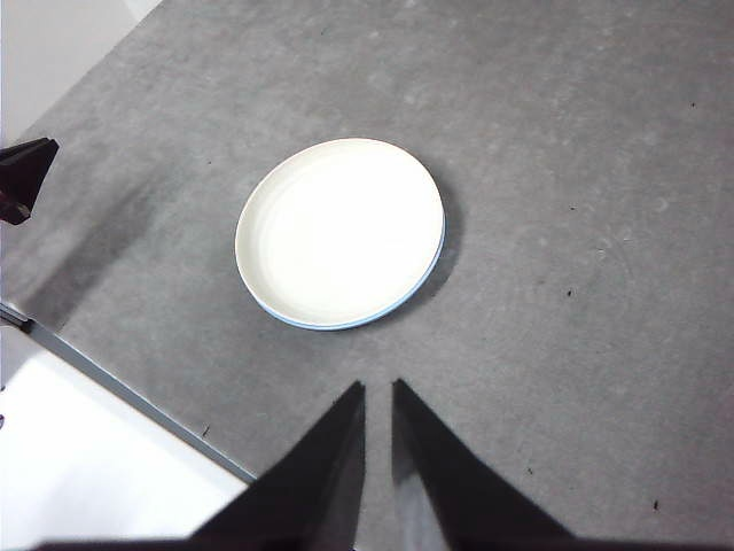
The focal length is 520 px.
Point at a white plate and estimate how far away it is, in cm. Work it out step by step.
Location: (340, 238)
Endpoints: (244, 282), (435, 187)
Span in pixels = sqrt((435 - 244)**2 + (282 - 187)**2) = 213 px
Real span ~ 19.8 cm
Distance from the camera = focal length * real span / span in pixels = 520 * 19.8 / 213 = 48.3 cm
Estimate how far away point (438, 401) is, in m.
0.41
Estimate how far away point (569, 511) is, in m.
0.35
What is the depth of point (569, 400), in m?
0.39
